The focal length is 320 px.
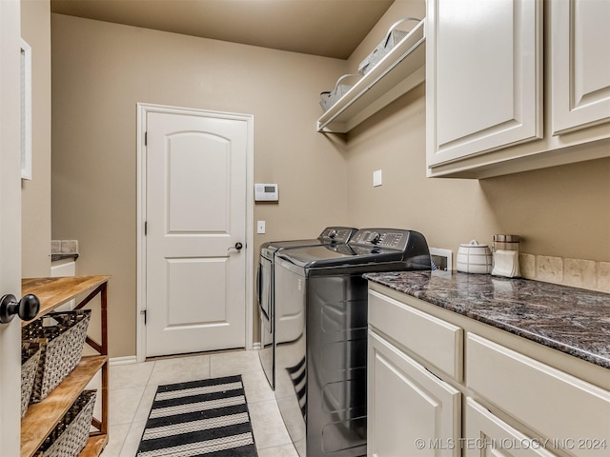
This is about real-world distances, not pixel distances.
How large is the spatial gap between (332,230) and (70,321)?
1.91 meters

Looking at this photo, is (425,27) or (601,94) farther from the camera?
(425,27)

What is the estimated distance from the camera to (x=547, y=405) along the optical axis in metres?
0.64

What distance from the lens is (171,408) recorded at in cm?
191

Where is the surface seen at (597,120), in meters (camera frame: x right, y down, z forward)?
(0.72, -0.27, 0.79)

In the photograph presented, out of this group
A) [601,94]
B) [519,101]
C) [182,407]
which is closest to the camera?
[601,94]

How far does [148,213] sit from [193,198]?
37 cm

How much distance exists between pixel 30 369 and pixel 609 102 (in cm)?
183

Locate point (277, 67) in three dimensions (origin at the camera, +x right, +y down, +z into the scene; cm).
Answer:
(-24, -145, 288)

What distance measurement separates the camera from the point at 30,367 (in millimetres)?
1071

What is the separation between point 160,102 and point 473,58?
2.34 metres

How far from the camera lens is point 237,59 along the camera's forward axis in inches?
110

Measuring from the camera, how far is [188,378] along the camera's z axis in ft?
7.53

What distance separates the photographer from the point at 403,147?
2.16 m

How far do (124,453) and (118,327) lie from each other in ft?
3.92

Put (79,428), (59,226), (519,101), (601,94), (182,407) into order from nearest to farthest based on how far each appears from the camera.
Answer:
(601,94), (519,101), (79,428), (182,407), (59,226)

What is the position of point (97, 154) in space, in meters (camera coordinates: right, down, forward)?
(-1.60, -0.57, 2.48)

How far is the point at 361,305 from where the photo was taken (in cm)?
152

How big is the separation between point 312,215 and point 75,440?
2173 millimetres

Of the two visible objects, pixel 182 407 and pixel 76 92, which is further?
pixel 76 92

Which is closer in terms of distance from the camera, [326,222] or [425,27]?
[425,27]

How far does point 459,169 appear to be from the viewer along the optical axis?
4.21 feet

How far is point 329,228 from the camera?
9.38ft
